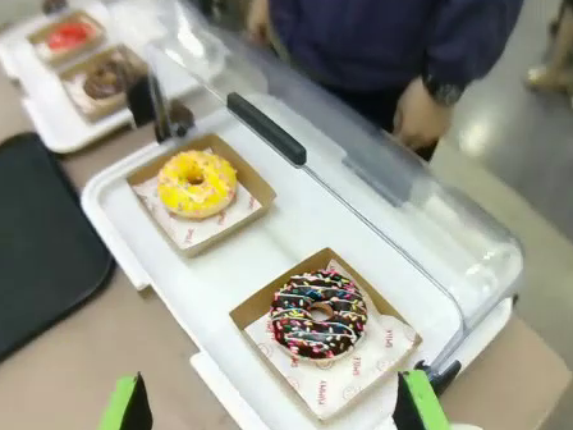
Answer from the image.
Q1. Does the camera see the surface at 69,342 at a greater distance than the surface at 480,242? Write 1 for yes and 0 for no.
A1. 1

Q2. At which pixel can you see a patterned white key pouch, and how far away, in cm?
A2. I can't spot any patterned white key pouch.

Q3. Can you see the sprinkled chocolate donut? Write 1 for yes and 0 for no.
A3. 1

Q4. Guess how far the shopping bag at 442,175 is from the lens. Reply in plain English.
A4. I can't tell, because I don't see any shopping bag.

